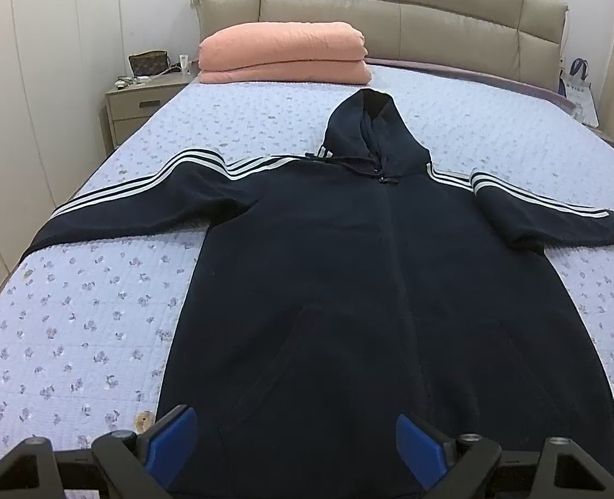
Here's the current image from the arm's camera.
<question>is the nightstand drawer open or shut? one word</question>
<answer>Shut</answer>
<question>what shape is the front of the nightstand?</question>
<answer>roughly rectangular</answer>
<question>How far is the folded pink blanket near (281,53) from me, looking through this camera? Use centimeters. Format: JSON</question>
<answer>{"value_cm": 133.8}</answer>
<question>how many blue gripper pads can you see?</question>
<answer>two</answer>
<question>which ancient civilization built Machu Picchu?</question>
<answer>Machu Picchu was built by the Inca.</answer>
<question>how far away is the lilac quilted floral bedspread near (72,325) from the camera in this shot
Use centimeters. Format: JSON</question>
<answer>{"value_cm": 40.7}</answer>
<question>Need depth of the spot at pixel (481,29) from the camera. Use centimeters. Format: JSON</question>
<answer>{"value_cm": 170.4}</answer>
